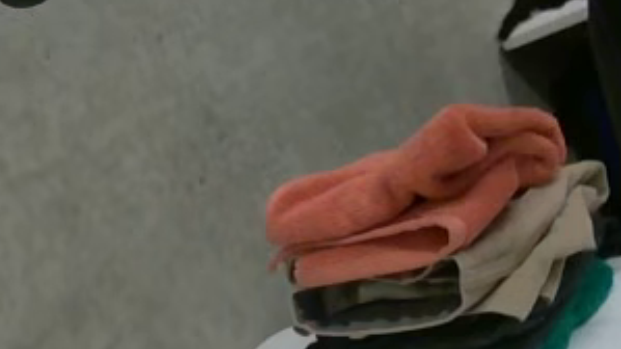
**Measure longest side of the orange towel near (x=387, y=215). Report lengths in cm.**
It comes to about 24.6cm.

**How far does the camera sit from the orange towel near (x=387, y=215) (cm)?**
Depth: 58.8cm.

